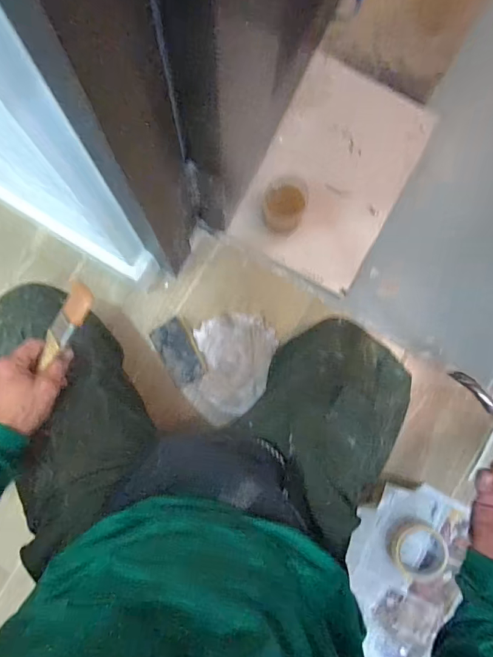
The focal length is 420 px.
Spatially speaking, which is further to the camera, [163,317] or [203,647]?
[163,317]

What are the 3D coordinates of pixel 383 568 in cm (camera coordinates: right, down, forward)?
(24.4, 43.3, 73.3)

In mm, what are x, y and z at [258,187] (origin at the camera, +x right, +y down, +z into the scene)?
(21, -254, 807)

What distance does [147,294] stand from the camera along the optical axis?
2.602ft

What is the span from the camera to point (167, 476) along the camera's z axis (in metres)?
0.476

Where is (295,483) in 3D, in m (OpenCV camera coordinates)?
(0.056, 0.182, 0.480)

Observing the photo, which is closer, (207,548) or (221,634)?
(221,634)

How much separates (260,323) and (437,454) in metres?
0.408

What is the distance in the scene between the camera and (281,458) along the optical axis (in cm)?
50.6

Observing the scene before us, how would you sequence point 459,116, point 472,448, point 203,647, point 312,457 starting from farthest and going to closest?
1. point 459,116
2. point 472,448
3. point 312,457
4. point 203,647

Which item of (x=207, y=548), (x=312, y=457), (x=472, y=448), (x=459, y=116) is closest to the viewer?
(x=207, y=548)

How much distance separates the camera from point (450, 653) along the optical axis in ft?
1.215

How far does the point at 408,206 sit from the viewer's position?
0.862 metres

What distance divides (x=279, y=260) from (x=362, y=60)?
411 millimetres

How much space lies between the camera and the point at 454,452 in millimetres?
772

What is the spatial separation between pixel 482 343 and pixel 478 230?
0.219 m

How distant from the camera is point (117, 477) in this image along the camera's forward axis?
482mm

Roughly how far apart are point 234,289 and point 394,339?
32.5 cm

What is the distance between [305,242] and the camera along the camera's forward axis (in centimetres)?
82.2

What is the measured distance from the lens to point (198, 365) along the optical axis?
0.766m

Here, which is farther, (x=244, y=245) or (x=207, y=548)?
(x=244, y=245)

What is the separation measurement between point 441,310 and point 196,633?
28.18 inches

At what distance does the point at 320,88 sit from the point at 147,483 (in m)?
0.778
